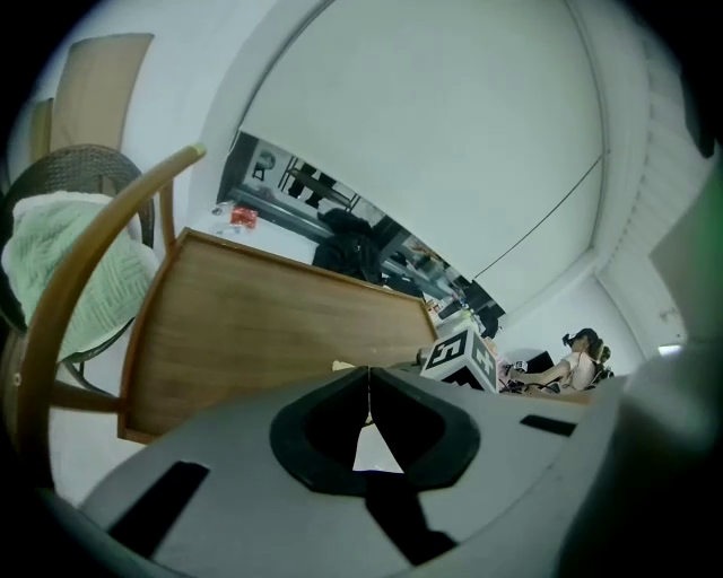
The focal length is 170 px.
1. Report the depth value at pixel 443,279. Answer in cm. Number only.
182.3
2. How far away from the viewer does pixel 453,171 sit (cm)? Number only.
65.8
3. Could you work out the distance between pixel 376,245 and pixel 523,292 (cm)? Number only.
227.4
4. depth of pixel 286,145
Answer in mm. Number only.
487
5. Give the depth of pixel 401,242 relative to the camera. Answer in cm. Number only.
98.1
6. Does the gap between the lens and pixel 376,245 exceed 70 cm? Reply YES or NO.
YES
